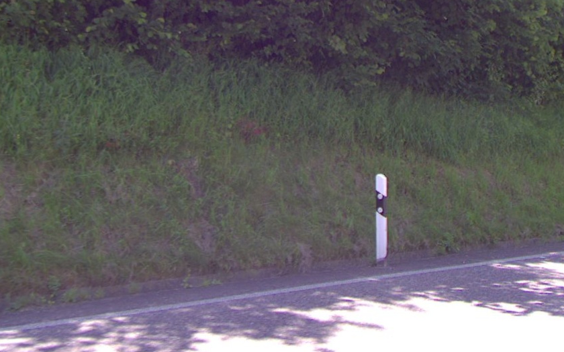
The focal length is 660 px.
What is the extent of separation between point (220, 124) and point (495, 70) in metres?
7.54

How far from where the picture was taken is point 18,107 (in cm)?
769

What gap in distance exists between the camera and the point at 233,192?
8629 millimetres

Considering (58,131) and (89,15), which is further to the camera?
(89,15)

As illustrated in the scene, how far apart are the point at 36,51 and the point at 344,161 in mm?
4881

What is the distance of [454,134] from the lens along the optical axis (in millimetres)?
12648

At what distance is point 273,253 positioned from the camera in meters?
8.08

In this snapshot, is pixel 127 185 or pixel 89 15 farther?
pixel 89 15

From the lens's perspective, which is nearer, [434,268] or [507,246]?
[434,268]

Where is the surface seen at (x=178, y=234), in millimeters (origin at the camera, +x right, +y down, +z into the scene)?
(-1189, 637, 7519)

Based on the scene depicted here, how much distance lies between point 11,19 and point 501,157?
9.30 metres

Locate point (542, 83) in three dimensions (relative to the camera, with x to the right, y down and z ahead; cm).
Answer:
(599, -207, 1560)

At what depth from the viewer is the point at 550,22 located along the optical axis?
50.2 ft

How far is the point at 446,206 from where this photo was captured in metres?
10.7

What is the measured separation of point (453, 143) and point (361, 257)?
447 cm

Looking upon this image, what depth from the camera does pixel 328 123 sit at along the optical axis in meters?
10.8

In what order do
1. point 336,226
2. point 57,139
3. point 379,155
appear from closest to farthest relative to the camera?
1. point 57,139
2. point 336,226
3. point 379,155

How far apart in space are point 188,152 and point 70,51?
7.04 feet

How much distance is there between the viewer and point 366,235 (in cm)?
909

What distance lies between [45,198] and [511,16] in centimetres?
1209

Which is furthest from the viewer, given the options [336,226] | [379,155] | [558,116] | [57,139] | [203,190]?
[558,116]

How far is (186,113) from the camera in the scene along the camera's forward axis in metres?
9.20

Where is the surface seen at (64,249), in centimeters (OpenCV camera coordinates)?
(-222, 71, 665)
